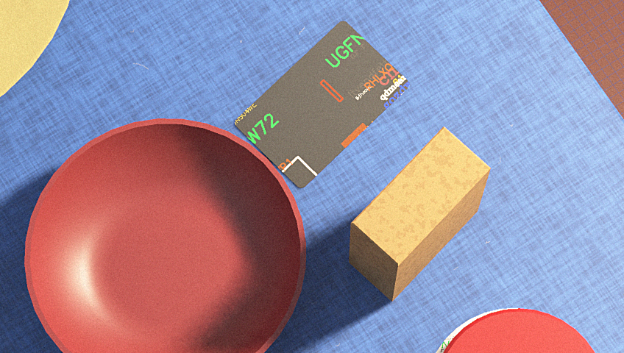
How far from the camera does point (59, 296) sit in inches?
44.04

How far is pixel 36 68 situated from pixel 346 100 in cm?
17.3

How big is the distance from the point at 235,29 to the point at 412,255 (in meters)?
0.192

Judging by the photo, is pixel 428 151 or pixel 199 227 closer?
pixel 428 151

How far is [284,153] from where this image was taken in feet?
3.792

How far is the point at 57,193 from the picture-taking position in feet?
3.686

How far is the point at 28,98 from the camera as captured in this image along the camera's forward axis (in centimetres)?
116.5

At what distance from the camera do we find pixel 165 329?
3.702 ft

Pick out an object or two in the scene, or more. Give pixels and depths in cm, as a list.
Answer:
- box (417, 213): 105.0 cm
- card (321, 104): 116.3 cm

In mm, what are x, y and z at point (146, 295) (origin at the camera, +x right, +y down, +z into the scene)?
(-89, 64, 1133)

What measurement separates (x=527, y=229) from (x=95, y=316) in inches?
9.40

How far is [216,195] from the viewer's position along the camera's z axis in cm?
114.4

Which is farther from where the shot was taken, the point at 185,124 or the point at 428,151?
the point at 185,124

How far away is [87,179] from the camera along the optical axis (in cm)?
113.3

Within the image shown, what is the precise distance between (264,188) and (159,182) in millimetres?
60

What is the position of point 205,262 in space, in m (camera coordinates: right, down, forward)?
(-0.057, 0.047, 1.137)

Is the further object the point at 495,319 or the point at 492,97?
the point at 492,97

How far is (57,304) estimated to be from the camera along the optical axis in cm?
111.5
